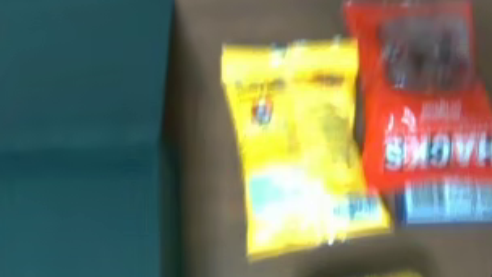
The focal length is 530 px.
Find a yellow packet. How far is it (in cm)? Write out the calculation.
Location: (288, 83)
Endpoints: (290, 45), (320, 244)
Apparent span = sqrt((320 - 290)^2 + (244 - 45)^2) = 201 px
Physical span: about 16.5 cm
Distance from the camera = focal length * physical span / apparent span = 530 * 16.5 / 201 = 43.5 cm
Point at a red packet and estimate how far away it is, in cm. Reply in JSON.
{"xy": [432, 138], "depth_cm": 40.5}
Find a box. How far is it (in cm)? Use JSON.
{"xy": [38, 198], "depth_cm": 44.6}
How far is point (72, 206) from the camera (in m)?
0.441
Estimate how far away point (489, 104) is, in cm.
41.4
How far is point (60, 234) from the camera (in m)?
0.434
